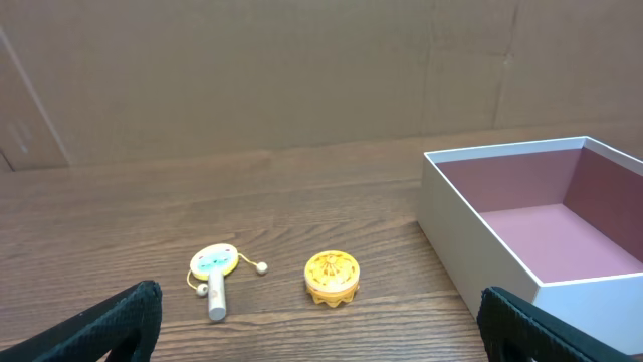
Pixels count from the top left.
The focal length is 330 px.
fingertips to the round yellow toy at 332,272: 8.5 inches
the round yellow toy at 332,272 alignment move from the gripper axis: right: 0.4 inches, then down: 5.4 inches
